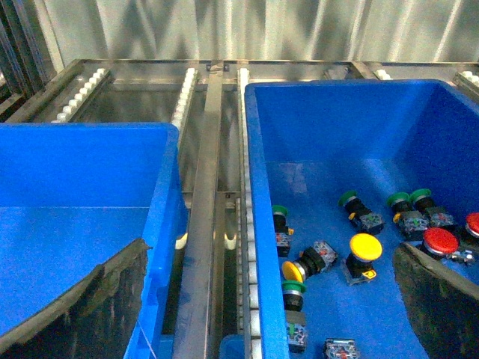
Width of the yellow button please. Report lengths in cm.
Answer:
Around 3.9 centimeters across.
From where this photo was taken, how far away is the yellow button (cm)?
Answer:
Roughly 38.0 centimeters.
